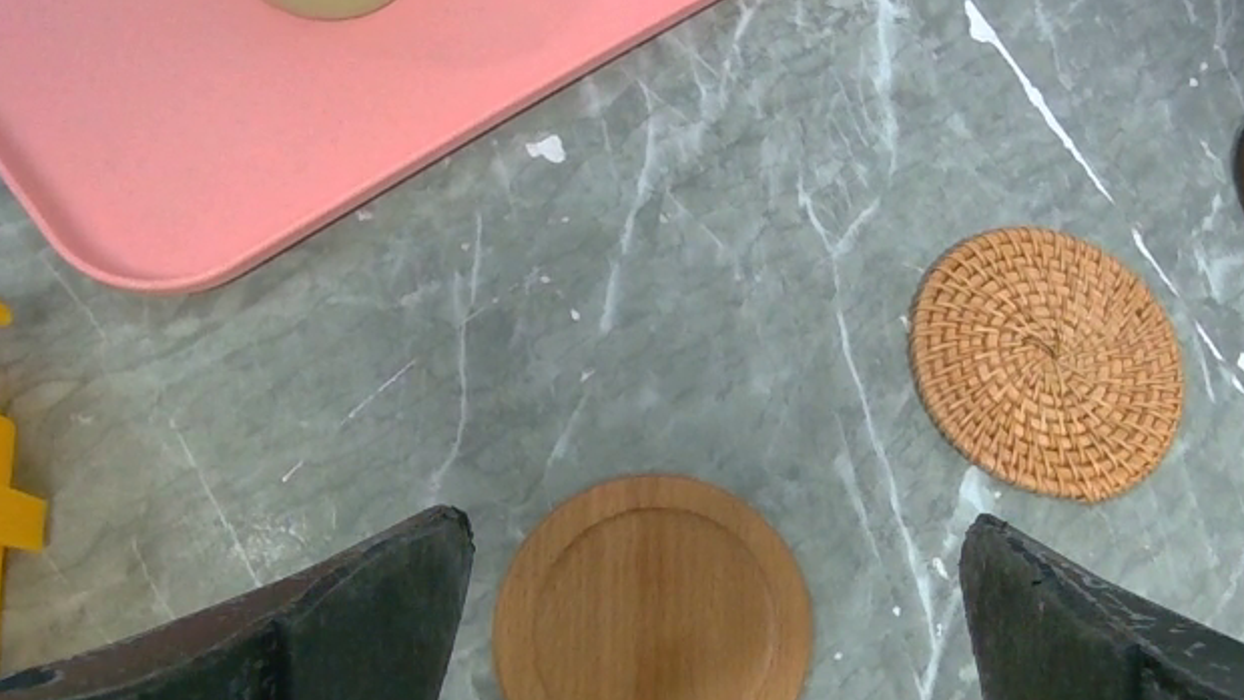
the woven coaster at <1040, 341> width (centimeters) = 10
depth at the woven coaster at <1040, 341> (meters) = 0.30
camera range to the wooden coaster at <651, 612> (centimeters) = 25
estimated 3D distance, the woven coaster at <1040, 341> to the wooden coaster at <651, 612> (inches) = 6
